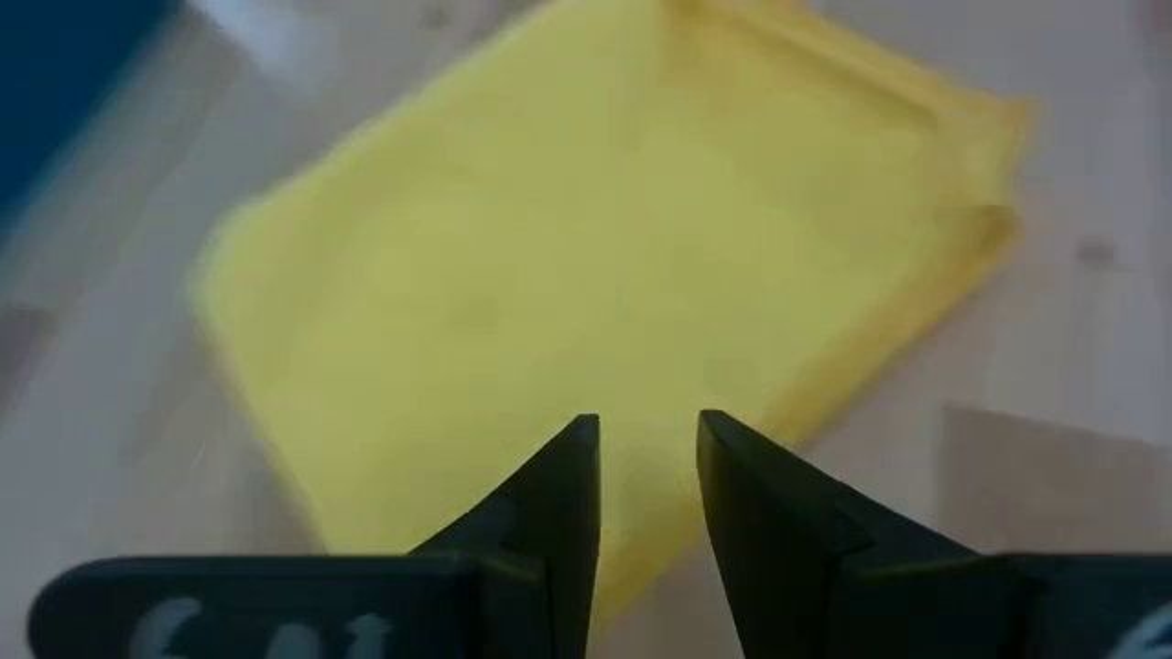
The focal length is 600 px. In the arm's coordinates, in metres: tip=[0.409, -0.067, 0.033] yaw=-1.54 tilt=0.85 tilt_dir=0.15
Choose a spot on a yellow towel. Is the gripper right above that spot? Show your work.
Yellow towel: at (656, 222)
Where the gripper would land: (653, 479)
Offset right in the picture ≈ 0.004 m
Offset up in the picture ≈ 0.068 m
Picture right, in the arm's axes = (cos(yaw), sin(yaw)) = (cos(-1.54), sin(-1.54)) = (0.031, -1.000)
Picture up, in the arm's axes = (-sin(yaw), cos(yaw)) = (1.000, 0.031)
Move = offset right × picture right + offset up × picture up = 0.004 × (0.031, -1.000) + 0.068 × (1.000, 0.031) = (0.068, -0.002) m
Goal = tip + move = (0.409, -0.067) + (0.068, -0.002) = (0.477, -0.069) m
Length of the move = √(0.068² + (-0.002)²) = 0.068 m
Lined up (within 0.02 m)? 0.068 ≥ 0.02, so no
